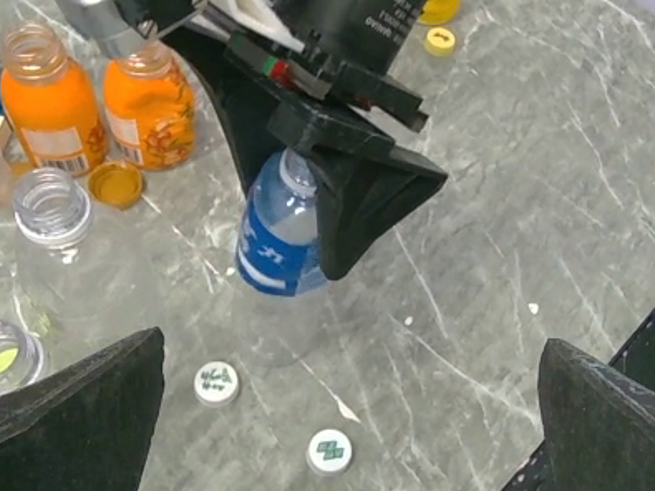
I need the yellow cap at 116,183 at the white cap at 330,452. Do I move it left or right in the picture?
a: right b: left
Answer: a: right
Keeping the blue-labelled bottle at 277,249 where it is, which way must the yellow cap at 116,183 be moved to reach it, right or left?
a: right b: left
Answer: a: right
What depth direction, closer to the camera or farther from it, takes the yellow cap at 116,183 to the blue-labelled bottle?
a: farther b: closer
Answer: b: closer
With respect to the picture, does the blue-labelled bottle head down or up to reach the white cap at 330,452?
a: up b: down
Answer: b: down
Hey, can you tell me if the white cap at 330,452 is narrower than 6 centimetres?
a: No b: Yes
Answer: b: Yes
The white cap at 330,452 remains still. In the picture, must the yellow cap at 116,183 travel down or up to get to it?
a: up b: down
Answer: b: down
